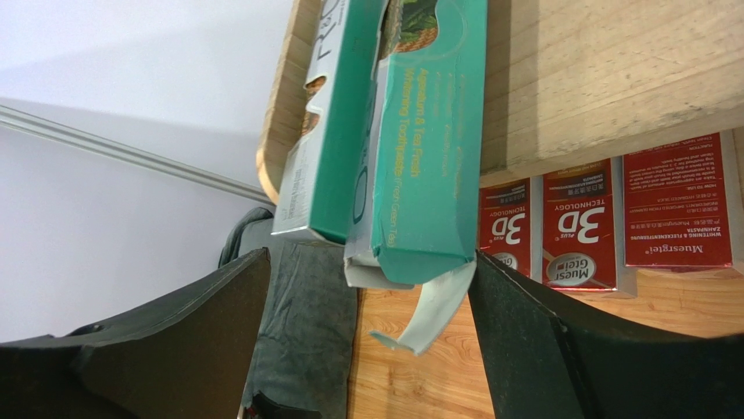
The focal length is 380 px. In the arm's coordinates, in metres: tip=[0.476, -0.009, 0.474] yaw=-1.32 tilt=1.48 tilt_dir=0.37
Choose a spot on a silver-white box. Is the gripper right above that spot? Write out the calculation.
Silver-white box: pixel (328, 123)
Going straight down, the gripper lands at: (439, 273)
Error right in the picture ≈ -0.027 m
Error up in the picture ≈ 0.085 m
Picture right, in the arm's axes = (cos(yaw), sin(yaw)) = (cos(-1.32), sin(-1.32)) = (0.248, -0.969)
Picture up, in the arm's axes = (-sin(yaw), cos(yaw)) = (0.969, 0.248)
Move = error right · picture right + error up · picture up = -0.027 · (0.248, -0.969) + 0.085 · (0.969, 0.248) = (0.076, 0.047) m
New position = tip + move = (0.476, -0.009) + (0.076, 0.047) = (0.552, 0.038) m
Length of the move = √(0.076² + 0.047²) = 0.089 m
Lined up (within 0.02 m)? 0.089 ≥ 0.02, so no
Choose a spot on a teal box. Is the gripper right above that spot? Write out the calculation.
Teal box: pixel (428, 131)
Going straight down, the gripper lands at: (439, 273)
Error right in the picture ≈ 0.039 m, after correcting for the viewing angle (in raw pixels, the point is left of the landing spot)
Error up in the picture ≈ 0.035 m
Picture right, in the arm's axes = (cos(yaw), sin(yaw)) = (cos(-1.32), sin(-1.32)) = (0.248, -0.969)
Picture up, in the arm's axes = (-sin(yaw), cos(yaw)) = (0.969, 0.248)
Move = error right · picture right + error up · picture up = 0.039 · (0.248, -0.969) + 0.035 · (0.969, 0.248) = (0.044, -0.029) m
New position = tip + move = (0.476, -0.009) + (0.044, -0.029) = (0.520, -0.038) m
Length of the move = √(0.044² + (-0.029)²) = 0.053 m
Lined up (within 0.02 m)? 0.053 ≥ 0.02, so no
